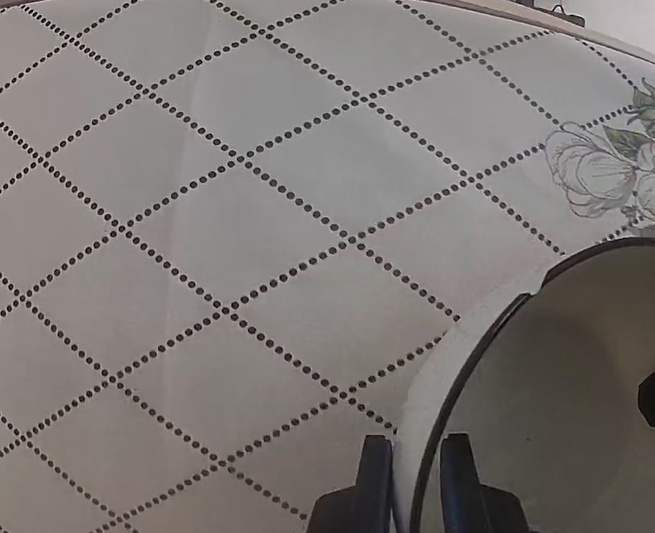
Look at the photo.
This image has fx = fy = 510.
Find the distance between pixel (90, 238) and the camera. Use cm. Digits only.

21.0

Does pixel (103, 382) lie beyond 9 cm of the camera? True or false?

True

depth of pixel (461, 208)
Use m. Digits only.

0.216

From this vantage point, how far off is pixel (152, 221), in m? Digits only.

0.211

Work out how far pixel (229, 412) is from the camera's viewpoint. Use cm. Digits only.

20.4

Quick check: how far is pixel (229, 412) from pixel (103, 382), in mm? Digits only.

60

